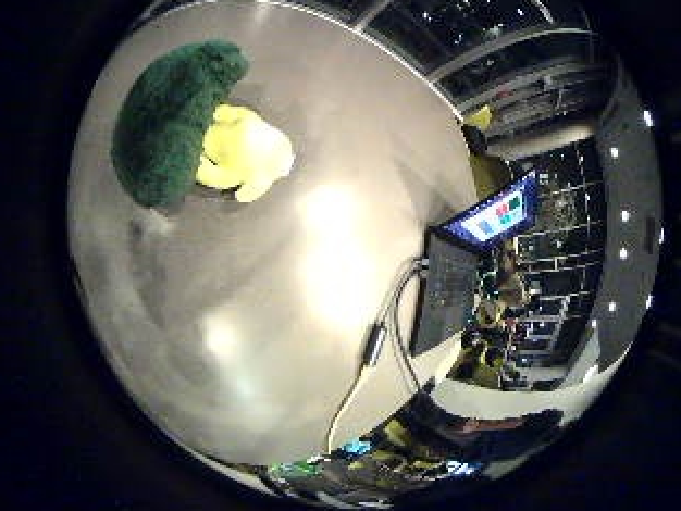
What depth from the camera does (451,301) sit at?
0.340 m

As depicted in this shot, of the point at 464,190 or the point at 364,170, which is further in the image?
the point at 464,190

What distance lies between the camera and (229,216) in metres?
0.137

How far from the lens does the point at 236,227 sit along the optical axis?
141mm

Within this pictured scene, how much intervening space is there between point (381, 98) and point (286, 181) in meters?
0.284

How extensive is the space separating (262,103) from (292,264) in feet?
0.634

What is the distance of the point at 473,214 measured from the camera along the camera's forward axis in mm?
224

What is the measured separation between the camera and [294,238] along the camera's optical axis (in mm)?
172

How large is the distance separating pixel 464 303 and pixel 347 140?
51.1cm

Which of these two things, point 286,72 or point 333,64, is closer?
point 286,72

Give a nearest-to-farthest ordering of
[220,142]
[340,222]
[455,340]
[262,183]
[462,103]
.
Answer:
[220,142]
[262,183]
[340,222]
[455,340]
[462,103]

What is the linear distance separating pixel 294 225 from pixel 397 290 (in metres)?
0.185

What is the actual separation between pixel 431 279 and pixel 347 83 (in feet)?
1.309

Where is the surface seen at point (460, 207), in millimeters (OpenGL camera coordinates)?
(376, 132, -411)

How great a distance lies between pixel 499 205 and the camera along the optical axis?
0.199 meters

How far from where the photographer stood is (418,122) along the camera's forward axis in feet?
0.964

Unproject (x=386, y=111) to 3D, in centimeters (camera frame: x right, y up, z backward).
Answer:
(8.6, 28.1, -23.1)

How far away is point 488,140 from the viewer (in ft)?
7.517

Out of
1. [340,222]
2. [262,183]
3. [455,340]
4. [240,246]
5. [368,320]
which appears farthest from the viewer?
[455,340]

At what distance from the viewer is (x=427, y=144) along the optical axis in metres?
0.310

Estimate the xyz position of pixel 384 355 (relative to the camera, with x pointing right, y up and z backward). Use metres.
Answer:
(0.065, -0.169, -0.250)

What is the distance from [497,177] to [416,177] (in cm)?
77.2
